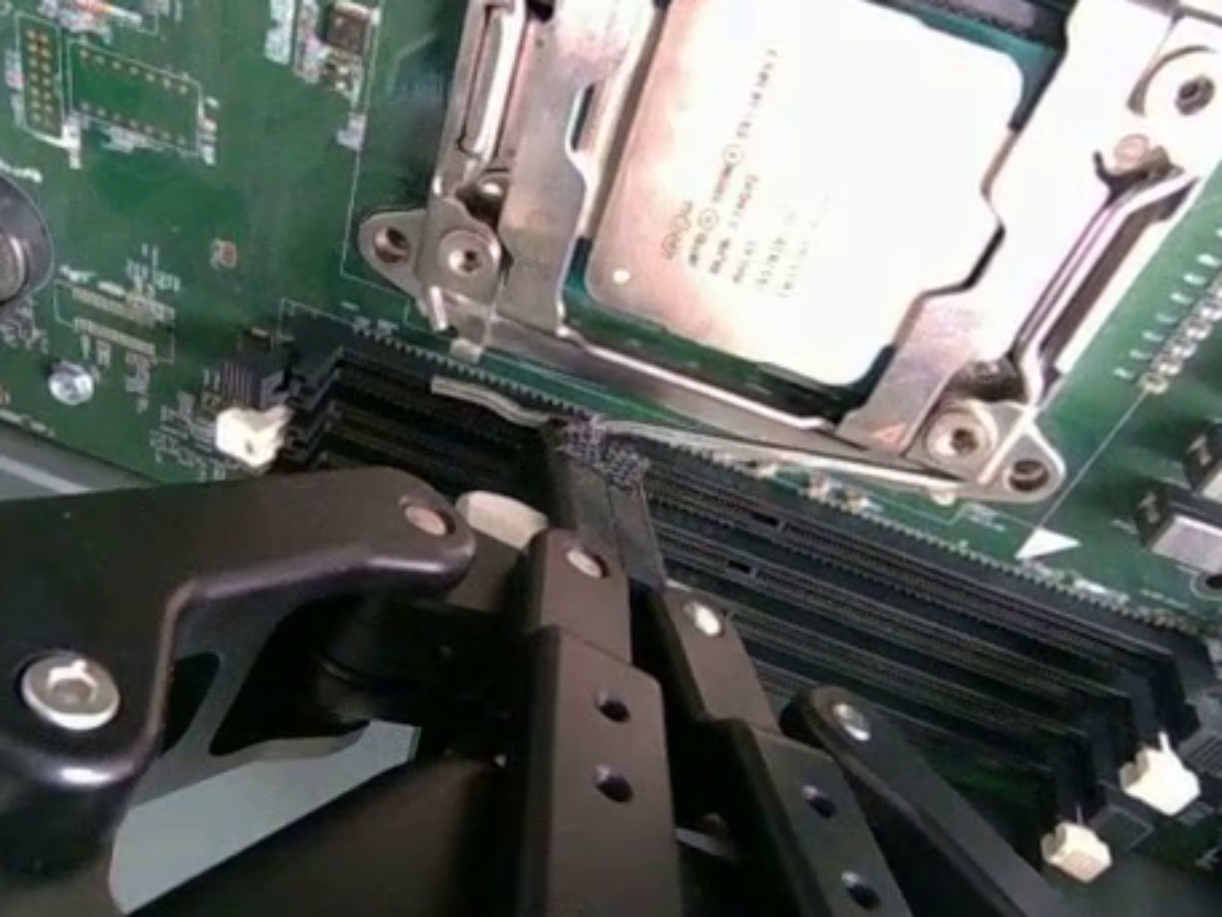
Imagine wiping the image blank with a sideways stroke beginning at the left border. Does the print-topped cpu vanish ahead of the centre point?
no
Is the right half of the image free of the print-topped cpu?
no
